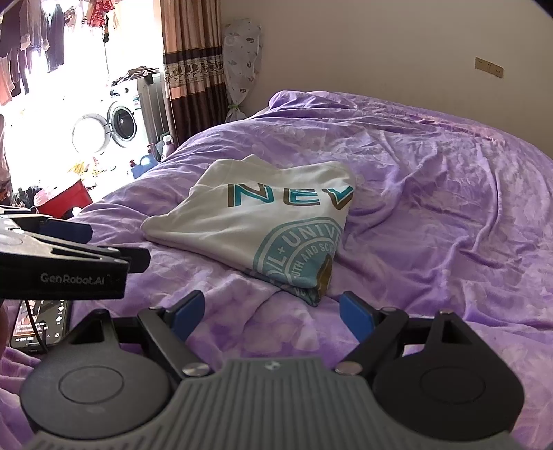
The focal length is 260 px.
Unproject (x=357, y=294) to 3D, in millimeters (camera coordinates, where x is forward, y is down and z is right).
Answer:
(292, 73, 99)

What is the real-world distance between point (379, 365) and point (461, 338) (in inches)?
1.42

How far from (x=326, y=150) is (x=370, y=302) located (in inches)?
17.36

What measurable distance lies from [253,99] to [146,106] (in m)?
0.911

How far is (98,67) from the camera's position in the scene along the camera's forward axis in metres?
1.767

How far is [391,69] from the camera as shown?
1.473 meters

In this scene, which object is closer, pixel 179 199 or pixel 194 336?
pixel 194 336

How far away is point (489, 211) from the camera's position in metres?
0.412

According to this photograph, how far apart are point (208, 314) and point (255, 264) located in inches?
3.53

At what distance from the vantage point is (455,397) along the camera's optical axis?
39 mm

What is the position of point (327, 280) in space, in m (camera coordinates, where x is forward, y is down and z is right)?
(0.292, 0.054, 0.062)

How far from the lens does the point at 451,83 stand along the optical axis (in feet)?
4.314

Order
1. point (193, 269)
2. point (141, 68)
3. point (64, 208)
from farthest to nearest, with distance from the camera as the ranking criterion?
point (141, 68)
point (64, 208)
point (193, 269)

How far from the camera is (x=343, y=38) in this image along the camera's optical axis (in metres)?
1.464

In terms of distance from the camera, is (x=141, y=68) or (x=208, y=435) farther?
(x=141, y=68)

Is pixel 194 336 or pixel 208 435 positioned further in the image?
pixel 194 336

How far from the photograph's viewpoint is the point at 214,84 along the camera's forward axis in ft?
5.574

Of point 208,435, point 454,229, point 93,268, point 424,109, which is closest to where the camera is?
point 208,435

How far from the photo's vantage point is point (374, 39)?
4.539 ft

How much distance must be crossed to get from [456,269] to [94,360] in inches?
15.37

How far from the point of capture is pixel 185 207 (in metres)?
0.343

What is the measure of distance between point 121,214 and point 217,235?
17.4cm

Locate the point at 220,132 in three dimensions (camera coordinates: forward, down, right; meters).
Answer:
(0.639, -0.265, -0.141)
